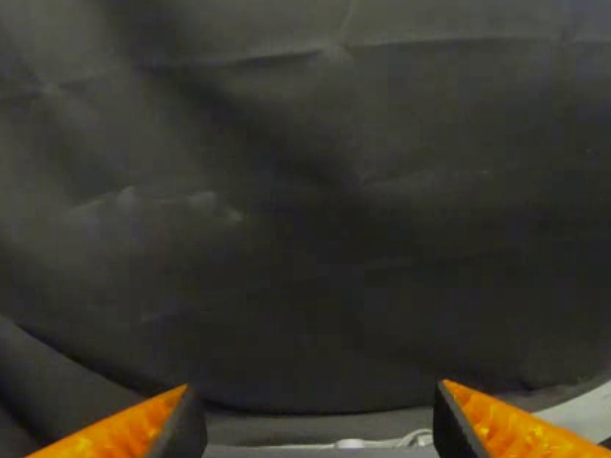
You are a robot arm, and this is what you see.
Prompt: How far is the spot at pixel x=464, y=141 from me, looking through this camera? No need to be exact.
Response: About 23 inches from the camera.

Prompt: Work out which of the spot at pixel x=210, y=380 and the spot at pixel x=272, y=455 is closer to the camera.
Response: I'd say the spot at pixel x=272, y=455.

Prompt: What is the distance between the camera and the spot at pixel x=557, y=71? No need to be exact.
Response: About 21 inches from the camera.

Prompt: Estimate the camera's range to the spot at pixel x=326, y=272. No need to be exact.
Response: Approximately 27 inches.

